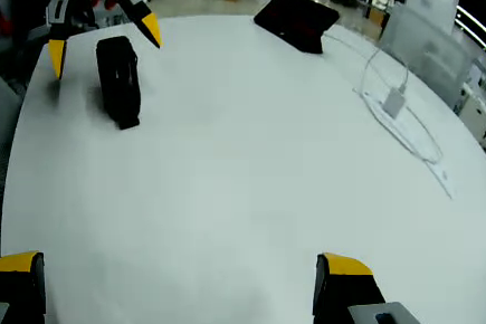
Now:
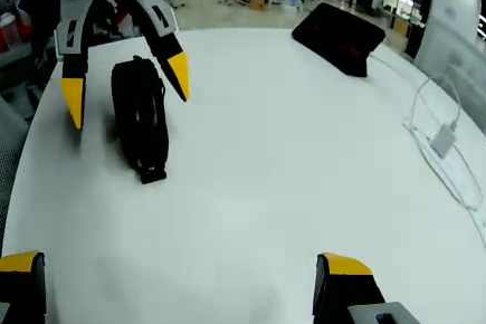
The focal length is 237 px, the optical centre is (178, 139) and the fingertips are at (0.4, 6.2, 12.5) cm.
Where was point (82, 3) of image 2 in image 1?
out of view
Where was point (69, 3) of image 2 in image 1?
out of view
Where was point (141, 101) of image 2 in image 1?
[120, 66]
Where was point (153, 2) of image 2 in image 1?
out of view
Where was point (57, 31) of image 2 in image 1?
[48, 8]
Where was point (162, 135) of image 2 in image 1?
[136, 94]
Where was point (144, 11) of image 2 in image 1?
out of view
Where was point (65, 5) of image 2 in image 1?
out of view
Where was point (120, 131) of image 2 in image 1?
[102, 90]
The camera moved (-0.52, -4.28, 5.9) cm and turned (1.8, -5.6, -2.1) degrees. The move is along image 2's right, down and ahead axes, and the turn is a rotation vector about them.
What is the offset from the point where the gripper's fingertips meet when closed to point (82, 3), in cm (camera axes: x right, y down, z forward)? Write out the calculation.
Same point in image 1: out of view, so can't triangulate
Depth ≈ 18.3 cm
Right of the camera ≈ -9.1 cm
Down from the camera ≈ -12.7 cm
Offset = (right, down, depth) − fingertips = (-9.1, -12.7, 18.3) − (0.4, 6.2, 12.5) = (-9.5, -18.9, 5.8) cm
Is that point where the fingertips would close? no
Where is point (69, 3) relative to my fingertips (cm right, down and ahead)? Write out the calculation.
Same point in image 1: out of view, so can't triangulate
Depth ≈ 18.1 cm
Right of the camera ≈ -10.3 cm
Down from the camera ≈ -12.8 cm
Offset = (right, down, depth) − fingertips = (-10.3, -12.8, 18.1) − (0.4, 6.2, 12.5) = (-10.7, -19.0, 5.6) cm
Is that point where the fingertips would close? no
